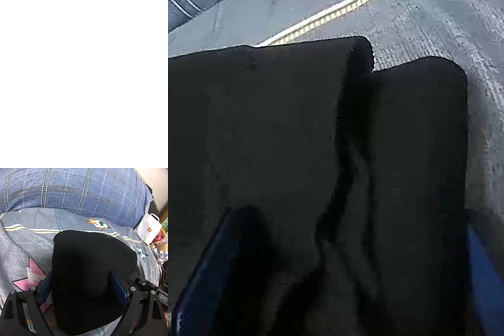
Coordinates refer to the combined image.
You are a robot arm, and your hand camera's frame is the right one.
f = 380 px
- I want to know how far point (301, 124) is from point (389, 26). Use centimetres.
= 10.8
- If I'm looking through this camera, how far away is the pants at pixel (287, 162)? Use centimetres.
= 11.7
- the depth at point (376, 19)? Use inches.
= 8.1
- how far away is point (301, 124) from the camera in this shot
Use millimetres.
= 118
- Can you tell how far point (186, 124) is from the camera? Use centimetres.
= 14.3
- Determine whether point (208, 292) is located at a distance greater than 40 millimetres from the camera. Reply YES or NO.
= YES.
